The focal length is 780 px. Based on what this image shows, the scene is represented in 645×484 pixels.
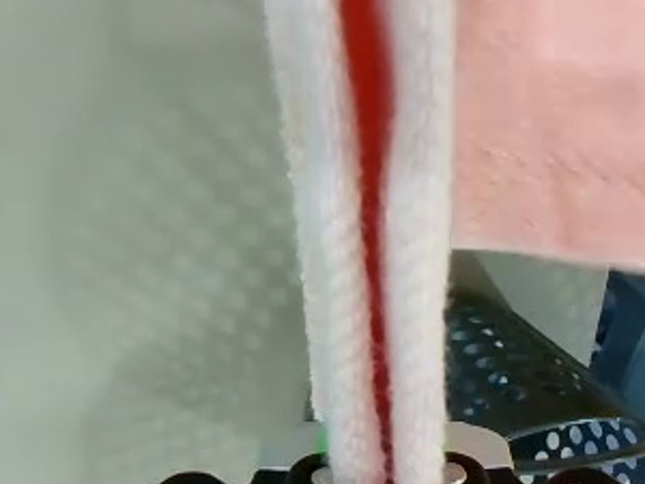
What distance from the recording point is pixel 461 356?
0.462m

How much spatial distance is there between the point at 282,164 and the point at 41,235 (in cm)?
16.8

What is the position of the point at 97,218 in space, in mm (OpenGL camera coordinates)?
(-148, 14, -500)

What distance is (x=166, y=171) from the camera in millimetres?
498

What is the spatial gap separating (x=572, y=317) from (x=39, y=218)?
0.413m

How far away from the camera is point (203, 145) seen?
495 mm

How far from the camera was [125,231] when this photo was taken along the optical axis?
0.507 metres

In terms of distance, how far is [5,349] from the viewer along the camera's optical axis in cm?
52.4

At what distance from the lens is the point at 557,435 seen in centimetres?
37.0

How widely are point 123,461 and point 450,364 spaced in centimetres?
27.9

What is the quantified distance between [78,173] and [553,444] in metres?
0.330

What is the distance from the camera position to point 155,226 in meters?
0.511

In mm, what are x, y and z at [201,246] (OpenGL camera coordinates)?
(-82, -3, -522)

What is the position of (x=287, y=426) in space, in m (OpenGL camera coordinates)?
(-0.028, -0.143, -0.592)

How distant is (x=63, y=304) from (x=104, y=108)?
0.464ft

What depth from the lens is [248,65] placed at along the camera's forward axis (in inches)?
18.91

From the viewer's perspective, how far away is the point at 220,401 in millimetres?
573

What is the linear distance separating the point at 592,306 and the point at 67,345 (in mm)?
408
